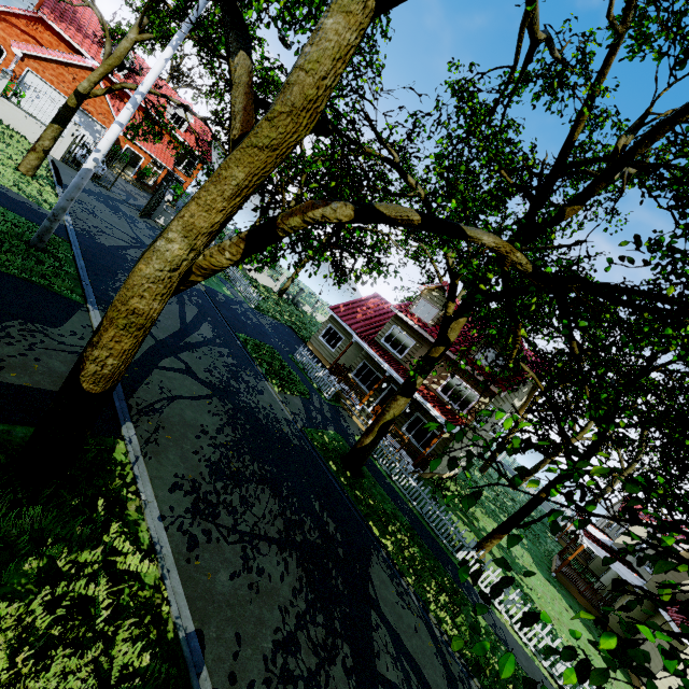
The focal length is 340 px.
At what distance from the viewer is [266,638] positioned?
5734 millimetres

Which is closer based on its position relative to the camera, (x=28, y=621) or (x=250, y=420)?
(x=28, y=621)

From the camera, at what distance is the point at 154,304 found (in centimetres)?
434

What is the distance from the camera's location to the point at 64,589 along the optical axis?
432 cm

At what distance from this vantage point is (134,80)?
3183cm

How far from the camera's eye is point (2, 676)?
3.40 m

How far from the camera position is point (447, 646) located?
29.3ft

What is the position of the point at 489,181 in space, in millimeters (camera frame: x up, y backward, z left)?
(7331, -15484, -6508)

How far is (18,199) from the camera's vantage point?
12578 mm

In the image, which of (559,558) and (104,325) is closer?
(104,325)

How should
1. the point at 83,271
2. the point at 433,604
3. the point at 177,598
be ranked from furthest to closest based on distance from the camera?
the point at 83,271, the point at 433,604, the point at 177,598

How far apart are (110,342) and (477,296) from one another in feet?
23.1

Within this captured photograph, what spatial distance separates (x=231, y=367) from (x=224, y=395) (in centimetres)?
251

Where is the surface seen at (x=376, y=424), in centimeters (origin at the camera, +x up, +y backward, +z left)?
(-312, -1338, -123)

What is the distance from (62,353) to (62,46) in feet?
115

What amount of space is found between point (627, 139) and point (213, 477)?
16.8m

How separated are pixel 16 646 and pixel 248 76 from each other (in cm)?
707

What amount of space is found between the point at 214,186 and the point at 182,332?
10.5 metres

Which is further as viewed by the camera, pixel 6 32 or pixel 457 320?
pixel 6 32

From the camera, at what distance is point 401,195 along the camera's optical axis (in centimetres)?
1233

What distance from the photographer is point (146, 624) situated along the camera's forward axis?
4727mm

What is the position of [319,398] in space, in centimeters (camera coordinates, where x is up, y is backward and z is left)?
(-285, -1803, 132)

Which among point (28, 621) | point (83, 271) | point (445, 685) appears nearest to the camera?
point (28, 621)
